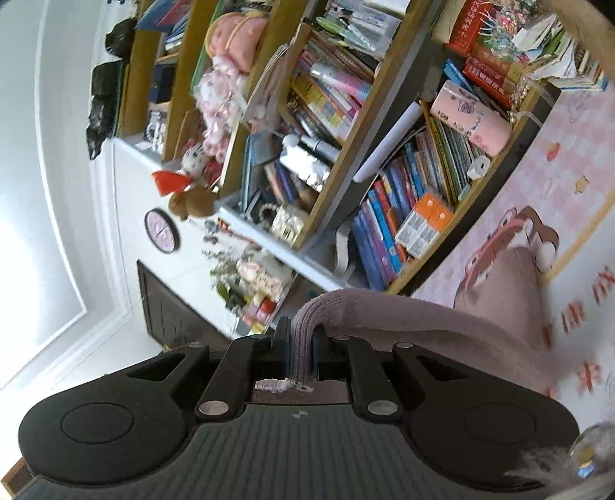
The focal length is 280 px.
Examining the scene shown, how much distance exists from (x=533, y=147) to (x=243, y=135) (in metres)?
0.669

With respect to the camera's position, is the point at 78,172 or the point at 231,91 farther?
the point at 78,172

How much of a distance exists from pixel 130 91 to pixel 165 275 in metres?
1.317

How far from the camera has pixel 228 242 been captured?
113.9 centimetres

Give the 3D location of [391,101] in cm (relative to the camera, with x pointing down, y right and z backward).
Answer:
(-35.5, 21.6, -56.7)

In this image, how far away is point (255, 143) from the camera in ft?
2.274

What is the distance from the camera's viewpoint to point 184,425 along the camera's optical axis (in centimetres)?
4.8

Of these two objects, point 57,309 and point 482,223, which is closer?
point 482,223

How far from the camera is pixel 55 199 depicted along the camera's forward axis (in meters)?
1.338

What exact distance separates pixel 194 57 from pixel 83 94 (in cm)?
109.3

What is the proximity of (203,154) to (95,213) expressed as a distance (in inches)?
59.65

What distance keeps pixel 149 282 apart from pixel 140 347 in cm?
102.6

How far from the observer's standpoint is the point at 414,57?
49.5 cm

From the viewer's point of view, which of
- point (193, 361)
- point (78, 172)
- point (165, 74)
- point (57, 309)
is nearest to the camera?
point (193, 361)

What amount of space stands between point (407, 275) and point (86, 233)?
7.055ft

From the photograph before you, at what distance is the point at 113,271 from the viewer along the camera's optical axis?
6.947ft

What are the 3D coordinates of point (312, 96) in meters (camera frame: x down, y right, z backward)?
(-0.388, 0.038, -0.623)

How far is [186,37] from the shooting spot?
584 millimetres

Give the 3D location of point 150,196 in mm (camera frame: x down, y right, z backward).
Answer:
(-338, -836, -1461)

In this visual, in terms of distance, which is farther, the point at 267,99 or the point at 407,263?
the point at 407,263

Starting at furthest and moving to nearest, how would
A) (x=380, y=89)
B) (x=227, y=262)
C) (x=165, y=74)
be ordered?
(x=227, y=262), (x=165, y=74), (x=380, y=89)

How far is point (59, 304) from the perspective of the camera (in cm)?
178.8

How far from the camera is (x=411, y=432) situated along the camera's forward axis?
0.047 meters
